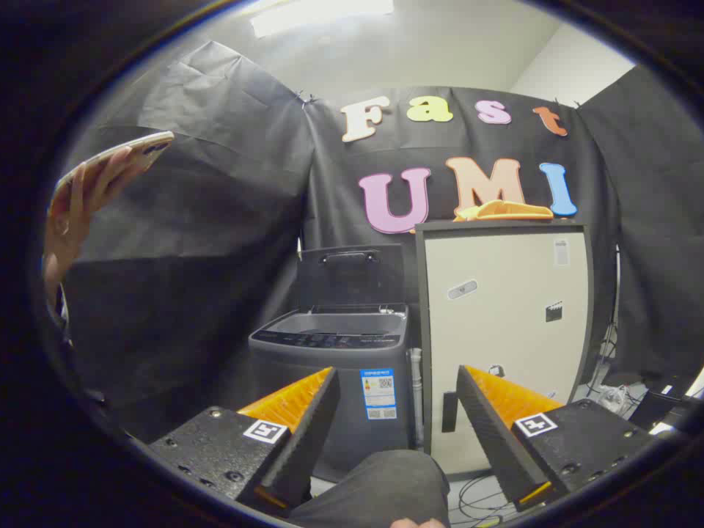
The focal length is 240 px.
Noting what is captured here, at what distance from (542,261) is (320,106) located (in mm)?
1419

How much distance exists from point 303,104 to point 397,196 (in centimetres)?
89.9

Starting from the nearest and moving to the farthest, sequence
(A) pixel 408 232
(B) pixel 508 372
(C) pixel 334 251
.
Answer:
(B) pixel 508 372 → (C) pixel 334 251 → (A) pixel 408 232

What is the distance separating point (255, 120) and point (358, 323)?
3.094ft

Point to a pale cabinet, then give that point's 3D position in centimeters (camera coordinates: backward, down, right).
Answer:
[504,322], at (-36.0, 12.2, 27.3)

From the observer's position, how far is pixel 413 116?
0.967m

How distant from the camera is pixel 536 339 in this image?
339 millimetres

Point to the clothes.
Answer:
[508,210]

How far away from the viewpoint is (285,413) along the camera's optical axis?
3.49 inches

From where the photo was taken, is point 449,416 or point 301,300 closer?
point 449,416

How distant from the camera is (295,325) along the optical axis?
0.708 metres

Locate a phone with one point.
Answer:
(145, 144)

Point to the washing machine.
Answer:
[347,403]

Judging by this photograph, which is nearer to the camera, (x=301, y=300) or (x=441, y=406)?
(x=441, y=406)

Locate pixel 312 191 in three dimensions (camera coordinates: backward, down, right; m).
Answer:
(-1.031, -0.373, -0.187)

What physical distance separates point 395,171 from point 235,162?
0.667 metres

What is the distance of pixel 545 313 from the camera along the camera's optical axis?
0.335 metres

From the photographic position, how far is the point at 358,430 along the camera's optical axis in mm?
438

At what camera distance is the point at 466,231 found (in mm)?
377

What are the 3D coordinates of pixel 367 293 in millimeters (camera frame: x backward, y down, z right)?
(-743, 106, 48)

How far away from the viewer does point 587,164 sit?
2.113 feet
